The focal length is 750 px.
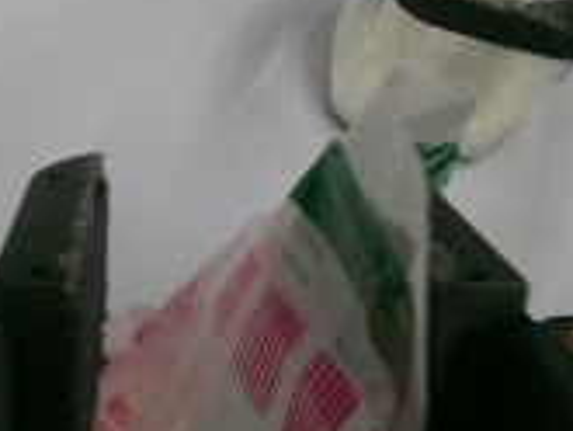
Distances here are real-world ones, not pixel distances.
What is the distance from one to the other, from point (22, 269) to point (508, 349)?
50mm

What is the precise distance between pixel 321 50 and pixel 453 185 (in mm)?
79

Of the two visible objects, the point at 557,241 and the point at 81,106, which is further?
the point at 557,241

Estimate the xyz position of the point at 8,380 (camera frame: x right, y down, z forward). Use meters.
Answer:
(-0.025, 0.015, 0.066)

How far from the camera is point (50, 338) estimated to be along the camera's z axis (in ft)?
0.249

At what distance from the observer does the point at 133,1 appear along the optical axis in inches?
12.18

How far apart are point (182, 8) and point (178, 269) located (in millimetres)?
122

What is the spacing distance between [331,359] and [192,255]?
0.175 m

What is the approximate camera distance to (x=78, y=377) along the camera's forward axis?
7.8 centimetres

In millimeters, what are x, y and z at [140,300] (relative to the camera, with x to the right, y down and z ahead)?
(-49, 28, 248)

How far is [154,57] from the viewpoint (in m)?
0.299

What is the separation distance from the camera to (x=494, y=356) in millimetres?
83

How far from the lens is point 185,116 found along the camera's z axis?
0.289 metres

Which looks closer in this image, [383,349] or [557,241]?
[383,349]

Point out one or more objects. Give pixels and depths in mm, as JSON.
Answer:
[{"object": "jar", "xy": [480, 15], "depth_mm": 245}, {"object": "pouch", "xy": [272, 415], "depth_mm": 94}]

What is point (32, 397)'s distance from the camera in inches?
3.01

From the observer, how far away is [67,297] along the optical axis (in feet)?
0.249

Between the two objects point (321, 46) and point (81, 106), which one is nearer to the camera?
point (81, 106)
